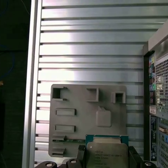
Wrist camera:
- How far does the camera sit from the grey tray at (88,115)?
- ~39.0 cm
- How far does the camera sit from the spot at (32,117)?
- ~40.6 cm
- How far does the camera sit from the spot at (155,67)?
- ~33.6 cm
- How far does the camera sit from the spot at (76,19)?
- ~42.6 cm
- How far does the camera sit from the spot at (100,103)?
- ~39.2 cm
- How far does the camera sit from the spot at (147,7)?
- ~40.7 cm
